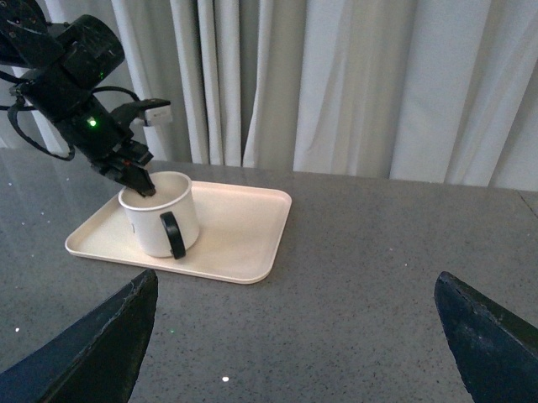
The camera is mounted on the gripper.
**How much space is there between your fingertips and the mug at (163, 218)?
A) 17.0 cm B) 34.1 cm**
B

